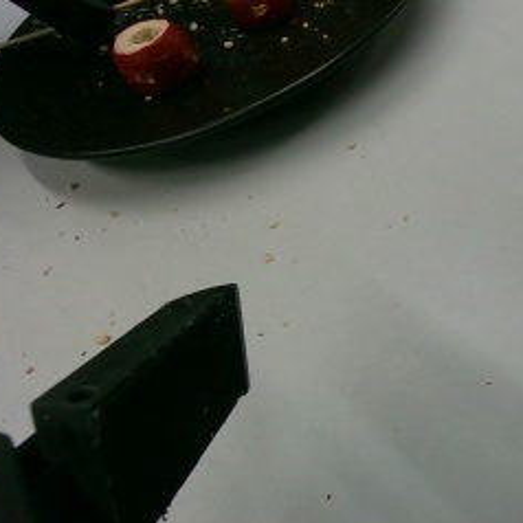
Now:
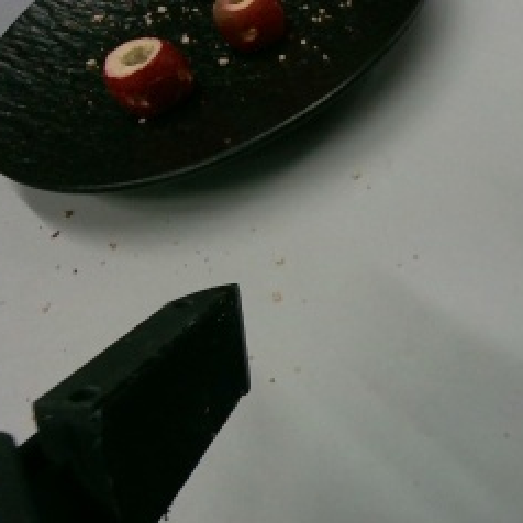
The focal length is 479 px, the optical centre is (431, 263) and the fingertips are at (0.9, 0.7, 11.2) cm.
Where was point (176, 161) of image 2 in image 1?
[177, 129]
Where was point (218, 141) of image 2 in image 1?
[218, 111]
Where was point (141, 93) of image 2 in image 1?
[148, 70]
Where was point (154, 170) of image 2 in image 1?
[156, 136]
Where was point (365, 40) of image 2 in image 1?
[363, 19]
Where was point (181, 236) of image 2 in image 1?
[179, 204]
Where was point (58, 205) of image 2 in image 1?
[64, 178]
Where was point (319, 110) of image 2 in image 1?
[317, 80]
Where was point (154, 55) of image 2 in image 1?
[161, 34]
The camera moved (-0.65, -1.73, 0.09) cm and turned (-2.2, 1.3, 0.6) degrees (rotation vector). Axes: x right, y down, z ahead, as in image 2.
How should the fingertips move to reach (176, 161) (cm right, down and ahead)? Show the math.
In image 1: (177, 129)
Lens distortion: small
With the camera's turn undone = (177, 129) rotated by (2.2, -1.3, -0.6) degrees = (158, 110)
Parallax in y = 110 - 161 = -51 px
Pixels from centre = 110 - 263 = -153 px
Depth = (focal length * move down - pixels from centre * move ahead) / parallax = (479 * (-1.73) - (-153) * 0.09) / (-51) = (-828.67 - (-13.77)) / (-51) = -814.9 / (-51) = 16.0 cm
Right of the camera = (x - centre x) * depth / focal length = (176 - 431) * 16.0 / 479 = -8.5 cm
Down from the camera = (y - centre y) * depth / focal length = (161 - 263) * 16.0 / 479 = -3.4 cm
From the fingertips = (right, down, depth) - fingertips = (-8.5, -3.4, 16.0) - (0.9, 0.7, 11.2) = (-9.4, -4.1, 4.8) cm
Would the fingertips close on that exact spot? no
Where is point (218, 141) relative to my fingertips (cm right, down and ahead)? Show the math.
In image 1: (218, 111)
Lens distortion: small
With the camera's turn undone = (218, 111) rotated by (2.2, -1.3, -0.6) degrees = (200, 91)
Parallax in y = 91 - 141 = -50 px
Pixels from centre = 91 - 263 = -172 px
Depth = (focal length * move down - pixels from centre * move ahead) / parallax = (479 * (-1.73) - (-172) * 0.09) / (-50) = (-828.67 - (-15.48)) / (-50) = -813.19 / (-50) = 16.3 cm
Right of the camera = (x - centre x) * depth / focal length = (218 - 431) * 16.3 / 479 = -7.2 cm
Down from the camera = (y - centre y) * depth / focal length = (141 - 263) * 16.3 / 479 = -4.2 cm
From the fingertips = (right, down, depth) - fingertips = (-7.2, -4.2, 16.3) - (0.9, 0.7, 11.2) = (-8.1, -4.9, 5.1) cm
Would the fingertips close on that exact spot? no
